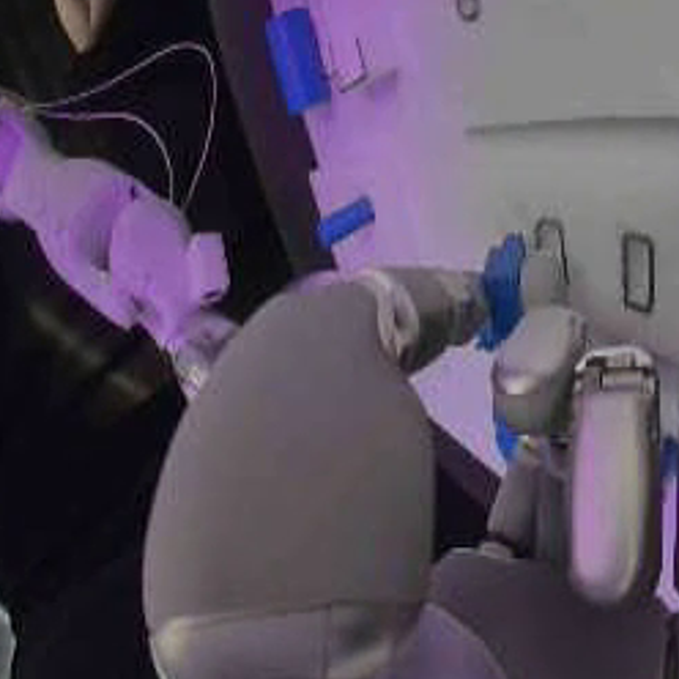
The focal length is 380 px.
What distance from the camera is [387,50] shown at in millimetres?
164

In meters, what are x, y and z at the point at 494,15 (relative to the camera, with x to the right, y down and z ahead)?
(0.046, -0.091, 0.101)

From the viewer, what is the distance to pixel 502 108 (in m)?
0.12

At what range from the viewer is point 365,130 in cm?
22.9

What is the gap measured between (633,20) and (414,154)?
0.434 feet

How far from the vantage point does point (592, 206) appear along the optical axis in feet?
0.32

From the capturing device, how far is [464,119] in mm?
140

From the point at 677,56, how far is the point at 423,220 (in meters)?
0.15

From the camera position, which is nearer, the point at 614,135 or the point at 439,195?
the point at 614,135

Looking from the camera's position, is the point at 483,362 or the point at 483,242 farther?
the point at 483,362

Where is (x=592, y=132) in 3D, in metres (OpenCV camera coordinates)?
(0.078, -0.056, 0.093)

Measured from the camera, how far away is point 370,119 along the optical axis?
21.7 cm

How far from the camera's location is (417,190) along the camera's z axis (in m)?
0.20

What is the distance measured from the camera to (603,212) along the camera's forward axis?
9.5 centimetres

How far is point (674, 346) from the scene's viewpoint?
0.283ft

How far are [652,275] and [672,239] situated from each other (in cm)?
1.3

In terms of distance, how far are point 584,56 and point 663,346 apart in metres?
0.08

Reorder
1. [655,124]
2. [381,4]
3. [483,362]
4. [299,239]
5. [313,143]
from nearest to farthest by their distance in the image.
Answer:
[655,124] → [381,4] → [483,362] → [313,143] → [299,239]

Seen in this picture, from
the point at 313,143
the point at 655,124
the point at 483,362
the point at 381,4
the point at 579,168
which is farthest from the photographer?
the point at 313,143

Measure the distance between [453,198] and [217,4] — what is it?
1.675 ft

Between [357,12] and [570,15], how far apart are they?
0.11 m

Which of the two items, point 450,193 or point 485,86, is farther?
point 450,193

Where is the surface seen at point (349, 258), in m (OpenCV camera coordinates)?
(0.007, -0.057, 0.332)
